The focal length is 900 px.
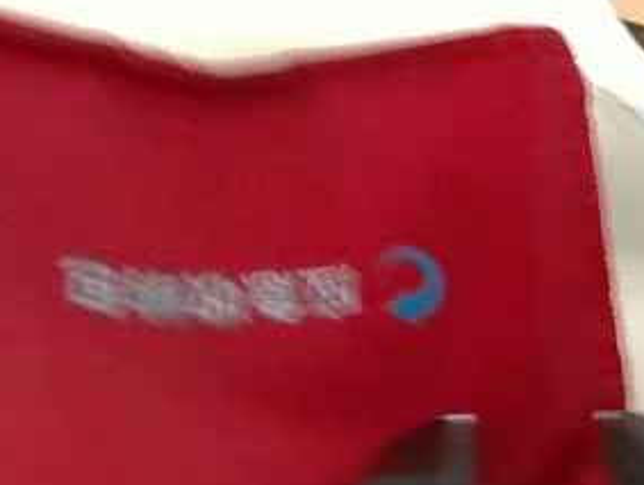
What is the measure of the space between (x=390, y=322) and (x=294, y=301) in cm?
1.3

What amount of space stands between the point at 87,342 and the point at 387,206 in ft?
0.15

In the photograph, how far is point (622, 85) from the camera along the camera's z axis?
0.26m

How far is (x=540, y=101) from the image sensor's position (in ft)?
0.43

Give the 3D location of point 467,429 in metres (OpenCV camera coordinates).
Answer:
(0.013, 0.017, 0.081)

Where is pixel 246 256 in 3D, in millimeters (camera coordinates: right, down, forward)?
(-10, 2, 127)

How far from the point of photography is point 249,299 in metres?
0.12

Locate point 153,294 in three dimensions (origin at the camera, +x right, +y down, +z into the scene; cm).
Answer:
(-2.2, 0.7, 12.2)

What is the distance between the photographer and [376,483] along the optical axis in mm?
75

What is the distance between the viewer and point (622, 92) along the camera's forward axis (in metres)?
0.26

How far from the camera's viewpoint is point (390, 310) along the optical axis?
0.397 ft

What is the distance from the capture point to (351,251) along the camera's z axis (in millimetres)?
126

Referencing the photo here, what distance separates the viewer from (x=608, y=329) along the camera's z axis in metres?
0.11

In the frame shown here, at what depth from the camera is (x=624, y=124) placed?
24.1 cm
